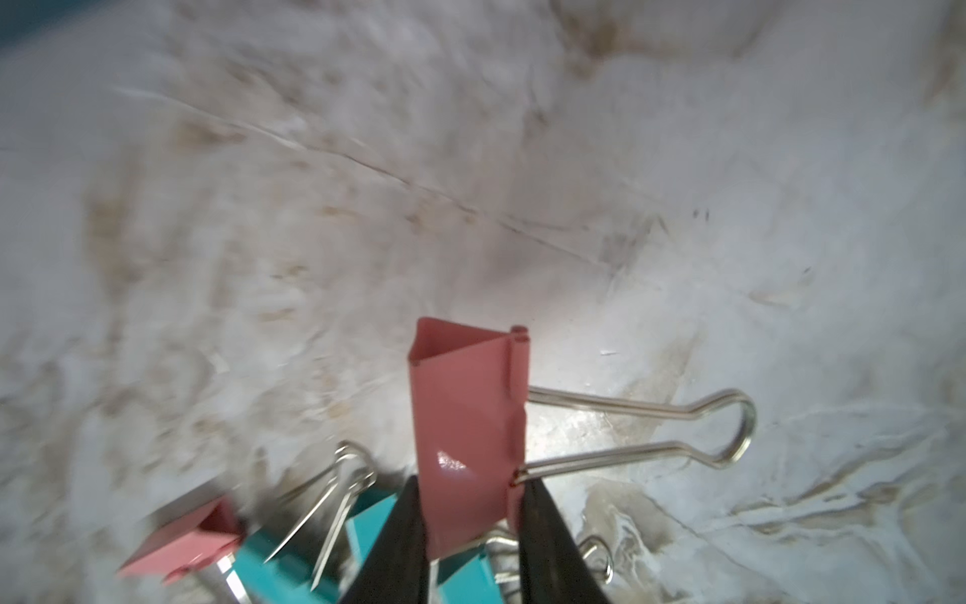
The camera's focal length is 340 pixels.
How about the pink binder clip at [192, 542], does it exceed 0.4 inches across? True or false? true
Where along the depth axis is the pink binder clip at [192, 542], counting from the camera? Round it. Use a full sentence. In camera coordinates, the pink binder clip at [192, 542] has a depth of 6 inches.
